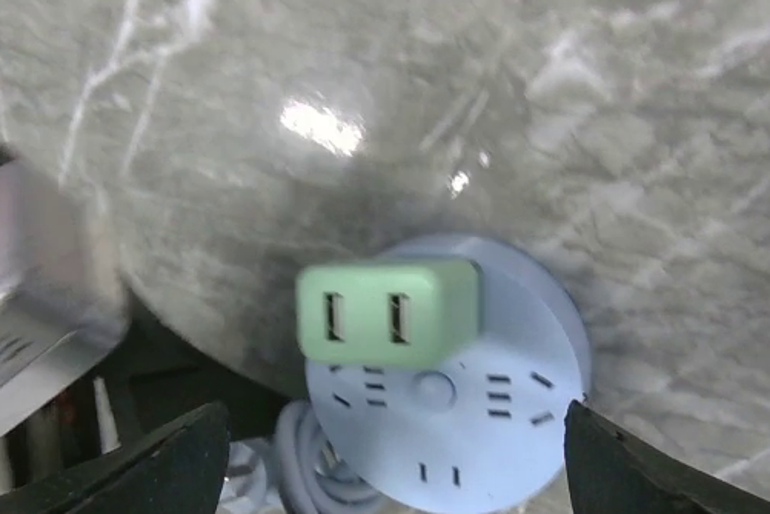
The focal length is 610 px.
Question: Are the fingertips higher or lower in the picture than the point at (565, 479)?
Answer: higher

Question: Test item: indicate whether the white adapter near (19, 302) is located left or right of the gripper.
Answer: left

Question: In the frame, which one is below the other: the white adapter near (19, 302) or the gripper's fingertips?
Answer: the gripper's fingertips

